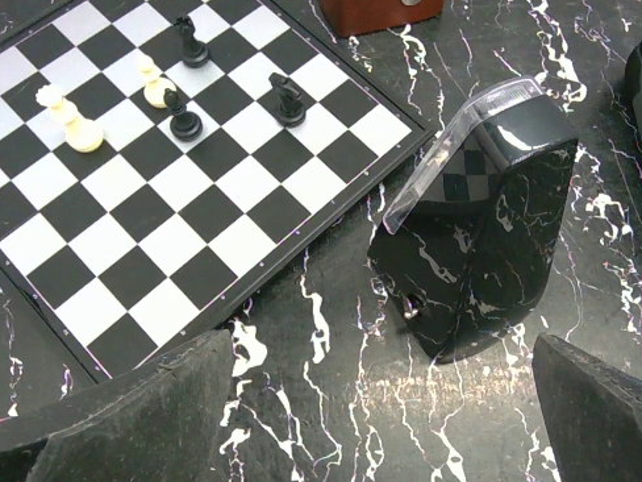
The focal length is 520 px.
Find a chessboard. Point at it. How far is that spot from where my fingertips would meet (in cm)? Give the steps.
Where the fingertips would meet: pixel (382, 346), depth ≈ 14.9 cm
Chessboard: pixel (150, 161), depth ≈ 39.2 cm
Forward = object depth − fingertip depth = 39.2 − 14.9 = 24.3 cm
Right of the fingertips ≈ -18.1 cm
Down from the fingertips ≈ -11.2 cm
Distance = √(forward² + right² + down²) = √(24.3² + (-18.1)² + (-11.2)²) = 32.3 cm
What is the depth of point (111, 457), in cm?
6.6
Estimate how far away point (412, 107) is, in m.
0.422
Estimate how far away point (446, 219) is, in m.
0.255
